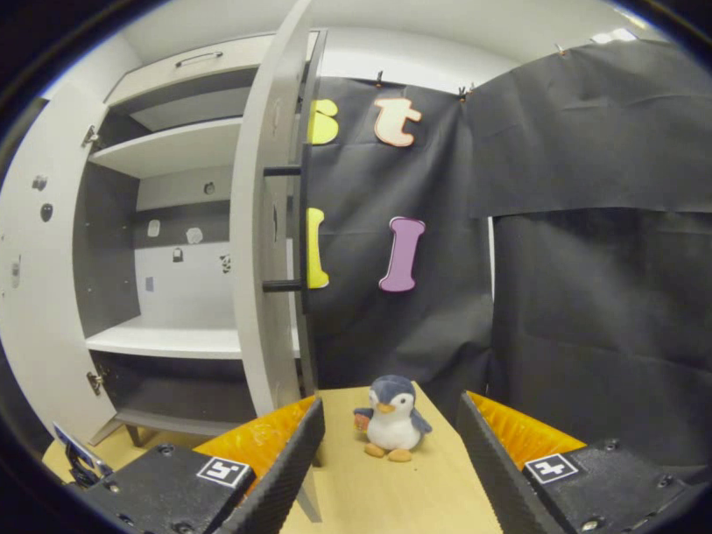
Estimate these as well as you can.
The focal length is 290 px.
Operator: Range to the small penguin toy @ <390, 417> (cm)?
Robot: 52.2
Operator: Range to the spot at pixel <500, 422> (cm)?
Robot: 9.5
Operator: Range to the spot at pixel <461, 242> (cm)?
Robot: 90.9
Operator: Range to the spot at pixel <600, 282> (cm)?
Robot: 49.2
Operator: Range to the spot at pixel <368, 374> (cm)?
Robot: 91.0
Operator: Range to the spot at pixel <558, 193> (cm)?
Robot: 56.6
